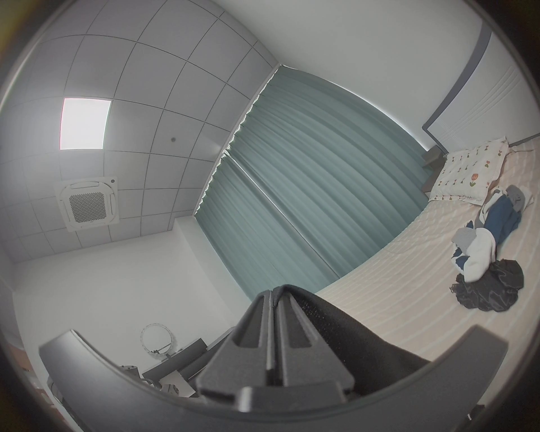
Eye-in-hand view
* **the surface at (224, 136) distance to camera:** 213.2 cm
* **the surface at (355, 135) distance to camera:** 131.6 cm
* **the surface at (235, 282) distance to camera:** 252.9 cm
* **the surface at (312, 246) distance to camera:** 172.9 cm
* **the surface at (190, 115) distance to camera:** 149.6 cm
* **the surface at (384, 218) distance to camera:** 128.1 cm
